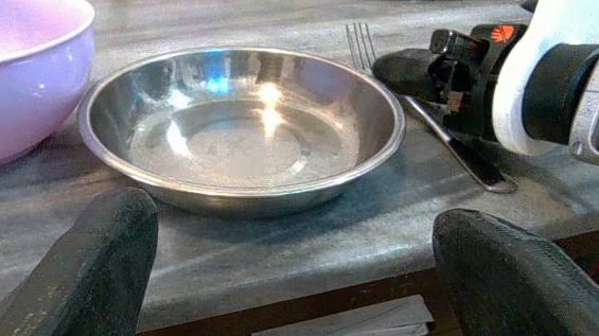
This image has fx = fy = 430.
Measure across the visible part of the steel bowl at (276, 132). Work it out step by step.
Actual size ≈ 14.9 cm
Endpoints: (81, 132), (404, 132)
Size in pixels = 404 − 81 = 323 px
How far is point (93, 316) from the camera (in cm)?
6.7
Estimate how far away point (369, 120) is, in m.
0.24
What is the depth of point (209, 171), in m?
0.23
